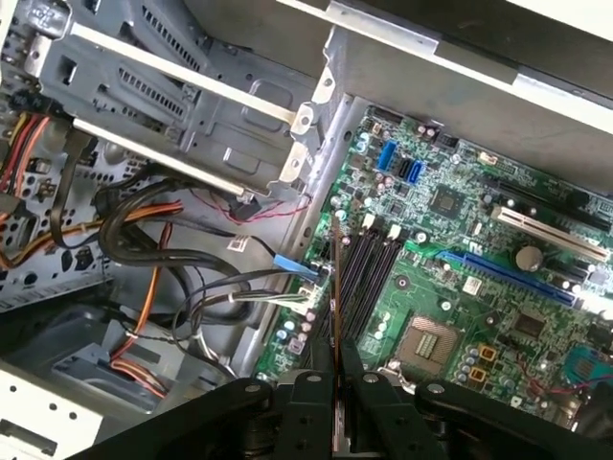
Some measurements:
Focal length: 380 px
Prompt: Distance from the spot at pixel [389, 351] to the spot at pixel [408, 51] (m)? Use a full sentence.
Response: A string stretched from the spot at pixel [408, 51] to the spot at pixel [389, 351] would measure 0.231 m.

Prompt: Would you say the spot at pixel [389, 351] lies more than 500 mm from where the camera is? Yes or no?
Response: No.

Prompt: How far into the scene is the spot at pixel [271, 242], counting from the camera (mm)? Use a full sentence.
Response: The estimated depth of the spot at pixel [271, 242] from the camera is 316 mm.

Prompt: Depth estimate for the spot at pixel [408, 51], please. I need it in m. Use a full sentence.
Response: From the lens, the spot at pixel [408, 51] is about 0.143 m away.

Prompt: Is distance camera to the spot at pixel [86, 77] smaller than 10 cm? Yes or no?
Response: No.

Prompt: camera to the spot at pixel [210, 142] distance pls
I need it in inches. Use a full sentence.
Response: Relative to the camera, the spot at pixel [210, 142] sits at a depth of 12.6 in.

